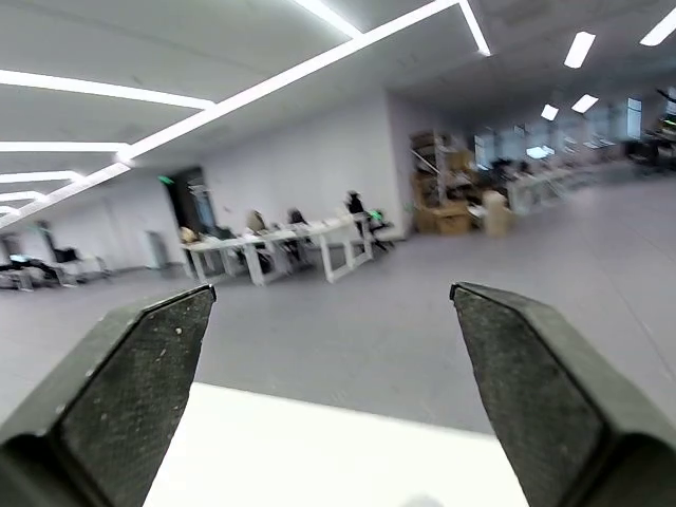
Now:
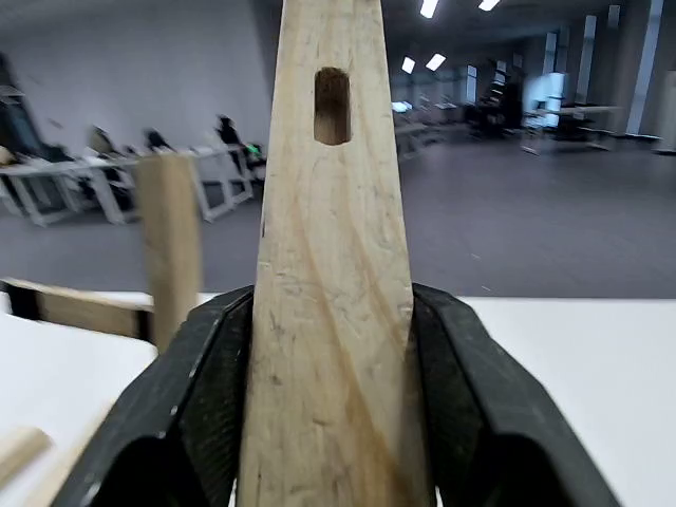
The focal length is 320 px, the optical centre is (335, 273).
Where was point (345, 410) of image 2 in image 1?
out of view
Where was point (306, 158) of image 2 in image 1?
out of view
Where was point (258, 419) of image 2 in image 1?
out of view
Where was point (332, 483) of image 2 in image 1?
out of view
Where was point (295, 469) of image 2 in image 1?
out of view
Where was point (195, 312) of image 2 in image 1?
on the gripper
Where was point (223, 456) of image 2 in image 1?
on the gripper
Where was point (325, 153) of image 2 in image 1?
out of view
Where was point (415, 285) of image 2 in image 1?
on the gripper
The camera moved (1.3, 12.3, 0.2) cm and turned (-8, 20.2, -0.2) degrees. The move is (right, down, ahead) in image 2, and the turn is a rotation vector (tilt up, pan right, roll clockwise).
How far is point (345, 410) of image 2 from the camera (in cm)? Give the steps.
Match in image 1: out of view, so can't triangulate
Estimated depth ≈ 7.0 cm
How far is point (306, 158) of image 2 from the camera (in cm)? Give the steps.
Match in image 1: out of view, so can't triangulate
Estimated depth ≈ 9.4 cm
